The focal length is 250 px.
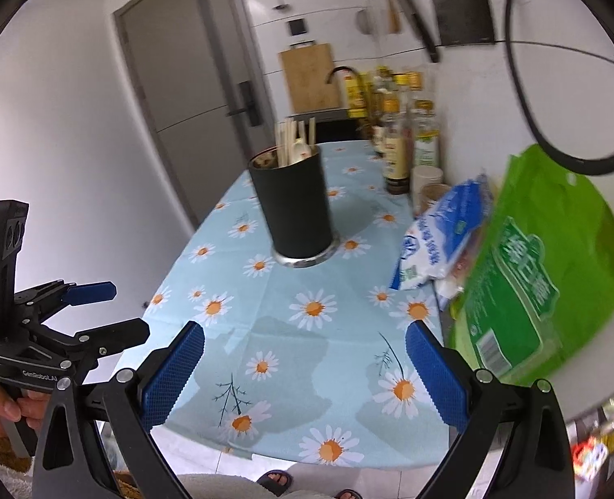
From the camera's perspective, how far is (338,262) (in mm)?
384

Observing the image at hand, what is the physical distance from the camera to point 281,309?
0.336 meters

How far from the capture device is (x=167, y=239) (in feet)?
5.573

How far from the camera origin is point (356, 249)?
0.400 m

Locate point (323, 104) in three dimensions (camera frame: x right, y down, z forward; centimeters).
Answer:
(8.8, -75.7, 114.9)

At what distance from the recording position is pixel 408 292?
0.314 metres

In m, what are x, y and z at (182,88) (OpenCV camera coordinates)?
(-0.759, -0.997, 1.169)

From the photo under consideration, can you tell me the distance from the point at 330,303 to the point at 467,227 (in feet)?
0.645

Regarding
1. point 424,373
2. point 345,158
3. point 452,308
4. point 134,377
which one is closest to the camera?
point 134,377

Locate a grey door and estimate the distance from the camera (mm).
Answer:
(192, 86), 1159 mm

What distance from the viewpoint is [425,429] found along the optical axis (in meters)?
0.179

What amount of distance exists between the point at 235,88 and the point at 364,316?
1.403m

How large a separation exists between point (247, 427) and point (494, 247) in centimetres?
30.3

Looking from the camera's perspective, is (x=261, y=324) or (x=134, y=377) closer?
(x=134, y=377)

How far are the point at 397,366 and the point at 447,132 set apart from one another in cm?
38.2

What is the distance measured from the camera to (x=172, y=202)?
68.40 inches

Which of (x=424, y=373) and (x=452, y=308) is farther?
(x=452, y=308)

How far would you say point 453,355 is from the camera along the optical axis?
7.8 cm
